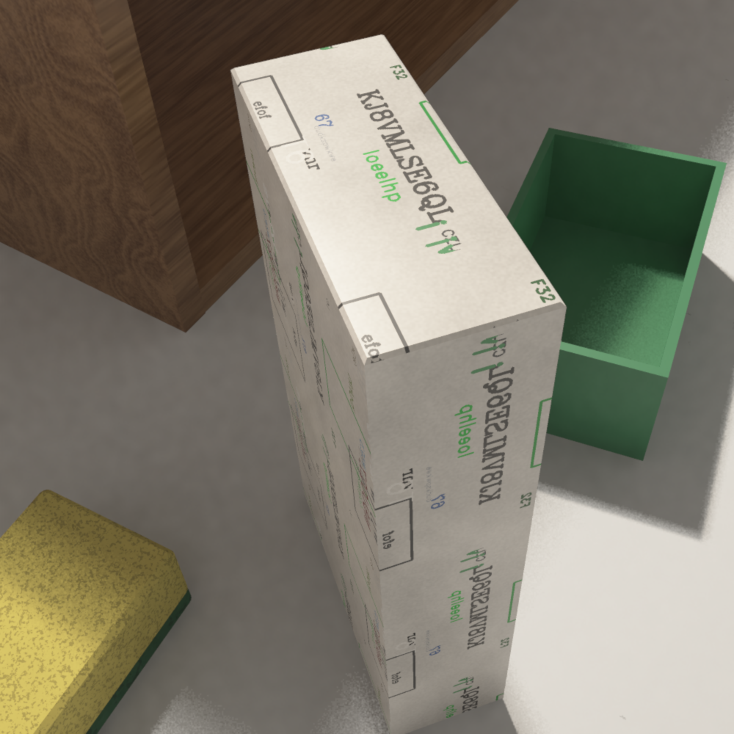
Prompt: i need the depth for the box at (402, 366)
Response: The camera is 16.5 cm from the box at (402, 366).

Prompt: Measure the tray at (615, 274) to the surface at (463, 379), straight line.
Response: I'd say 26.4 cm.

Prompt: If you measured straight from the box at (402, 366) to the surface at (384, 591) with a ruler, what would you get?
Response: That's roughly 7.8 cm.

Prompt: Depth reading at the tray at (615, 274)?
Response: About 41.8 cm from the camera.

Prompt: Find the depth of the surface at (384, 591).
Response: It's about 22.3 cm away.

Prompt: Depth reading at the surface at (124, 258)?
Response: It's 39.8 cm away.

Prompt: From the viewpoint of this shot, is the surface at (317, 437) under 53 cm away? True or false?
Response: true

